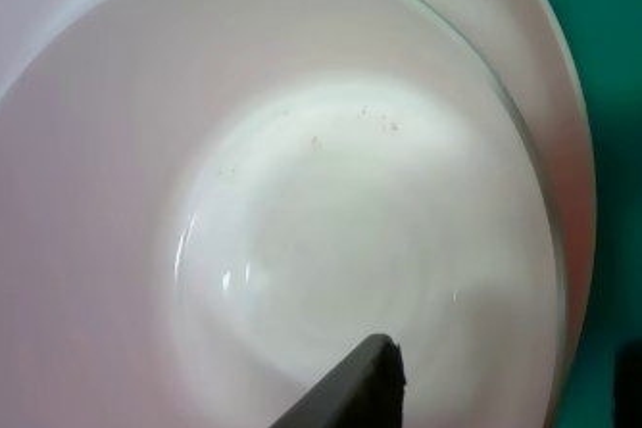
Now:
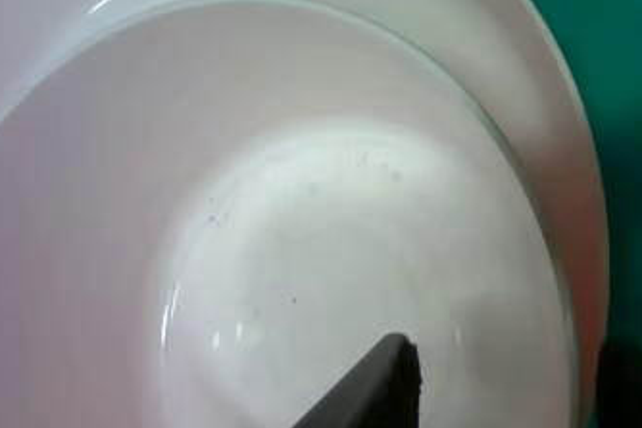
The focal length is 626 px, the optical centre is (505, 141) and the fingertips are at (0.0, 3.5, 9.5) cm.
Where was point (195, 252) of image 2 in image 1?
[204, 204]
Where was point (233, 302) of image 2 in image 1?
[242, 254]
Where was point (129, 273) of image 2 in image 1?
[141, 223]
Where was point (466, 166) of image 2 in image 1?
[466, 122]
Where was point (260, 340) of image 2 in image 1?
[268, 288]
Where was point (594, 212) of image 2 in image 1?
[587, 186]
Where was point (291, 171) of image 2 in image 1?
[296, 124]
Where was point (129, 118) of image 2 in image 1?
[138, 75]
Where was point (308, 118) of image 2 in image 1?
[309, 74]
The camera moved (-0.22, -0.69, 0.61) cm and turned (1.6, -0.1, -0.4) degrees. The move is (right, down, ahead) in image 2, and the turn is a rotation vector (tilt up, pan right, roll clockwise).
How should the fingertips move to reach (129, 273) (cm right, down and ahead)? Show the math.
Same point in image 1: (141, 223)
Lens distortion: small
Without the rotation = (141, 223) rotated by (-1.6, 0.1, 0.4) degrees = (140, 238)
Disparity in y = 238 - 273 = -35 px
Pixels from centre = 238 - 141 = 97 px
Depth = (focal length * move down - pixels from centre * move ahead) / disparity = (626 * (-0.69) - 97 * 0.61) / (-35) = (-431.94 - 59.17) / (-35) = -491.11 / (-35) = 14.0 cm
Right of the camera = (x - centre x) * depth / focal length = (129 - 505) * 14.0 / 626 = -8.4 cm
Down from the camera = (y - centre y) * depth / focal length = (273 - 141) * 14.0 / 626 = 3.0 cm
From the fingertips = (right, down, depth) - fingertips = (-8.4, 3.0, 14.0) - (0.0, 3.5, 9.5) = (-8.4, -0.5, 4.5) cm
If I closed now, would that point be between the fingertips? no
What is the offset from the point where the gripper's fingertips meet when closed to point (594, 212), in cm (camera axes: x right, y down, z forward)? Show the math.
Same point in image 1: (587, 186)
Lens distortion: small
Without the rotation = (587, 186) rotated by (-1.6, 0.1, 0.4) degrees = (588, 204)
Disparity in y = 204 - 212 = -8 px, too small to triangulate
Depth: about 12.7 cm
Right of the camera = (x - centre x) * depth / focal length = (594 - 505) * 12.7 / 626 = 1.8 cm
Down from the camera = (y - centre y) * depth / focal length = (212 - 141) * 12.7 / 626 = 1.4 cm
From the fingertips = (right, down, depth) - fingertips = (1.8, 1.4, 12.7) - (0.0, 3.5, 9.5) = (1.8, -2.1, 3.2) cm
If I closed now, would that point be between the fingertips? no
